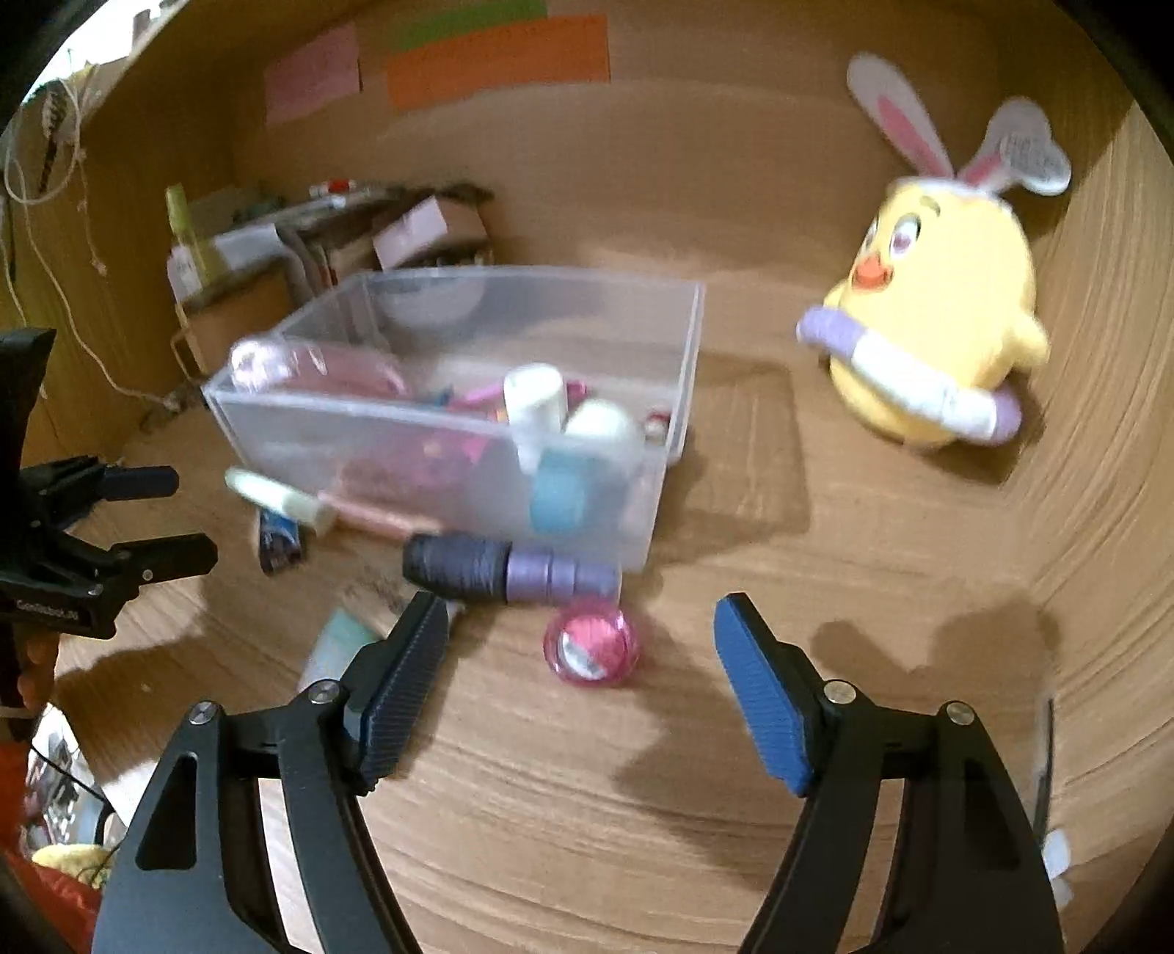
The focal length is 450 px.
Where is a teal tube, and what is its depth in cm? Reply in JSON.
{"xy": [334, 650], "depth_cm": 15.5}
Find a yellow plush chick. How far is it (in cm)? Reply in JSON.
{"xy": [940, 323], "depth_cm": 16.7}
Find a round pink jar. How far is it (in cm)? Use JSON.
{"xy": [591, 646], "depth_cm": 15.8}
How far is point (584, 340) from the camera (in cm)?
28.9
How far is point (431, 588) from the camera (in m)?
0.173
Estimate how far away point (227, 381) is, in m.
0.198
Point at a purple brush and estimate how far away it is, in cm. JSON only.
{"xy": [507, 573], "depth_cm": 17.1}
